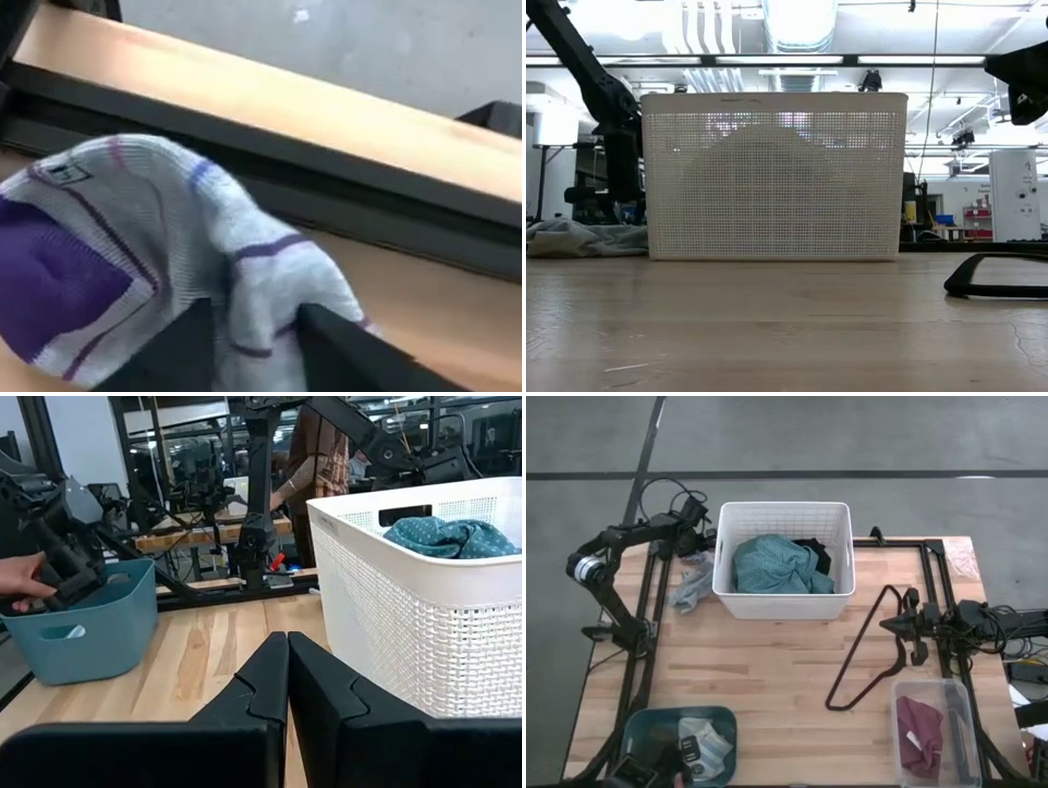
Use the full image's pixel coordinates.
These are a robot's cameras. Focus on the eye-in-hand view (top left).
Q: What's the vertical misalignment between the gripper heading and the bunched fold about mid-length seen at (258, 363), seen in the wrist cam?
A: 0.6 centimetres down.
